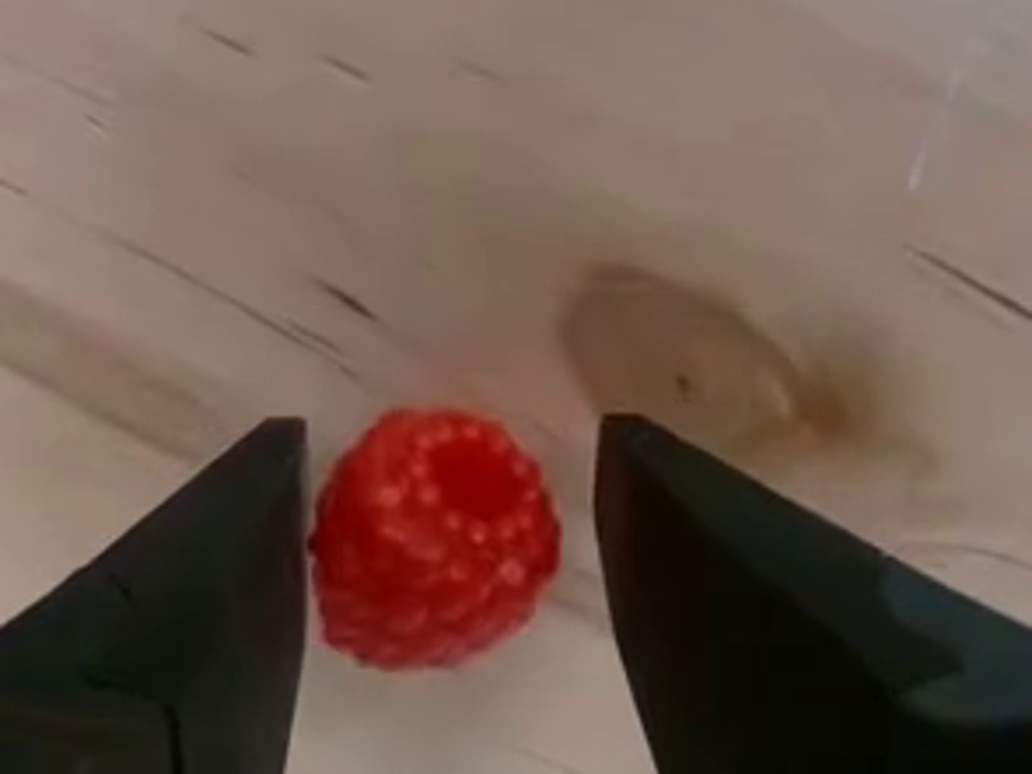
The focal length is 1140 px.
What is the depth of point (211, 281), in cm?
11.7
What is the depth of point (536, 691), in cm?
12.5
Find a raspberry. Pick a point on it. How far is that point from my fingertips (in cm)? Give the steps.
Where the fingertips would meet: pixel (473, 464), depth ≈ 10.9 cm
Raspberry: pixel (435, 537), depth ≈ 10.3 cm
Forward = object depth - fingertip depth = 10.3 - 10.9 = -0.6 cm
Right of the fingertips ≈ -0.4 cm
Down from the fingertips ≈ 0.6 cm
Total distance = √(forward² + right² + down²) = √((-0.6)² + (-0.4)² + 0.6²) = 0.9 cm
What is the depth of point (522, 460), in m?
0.111
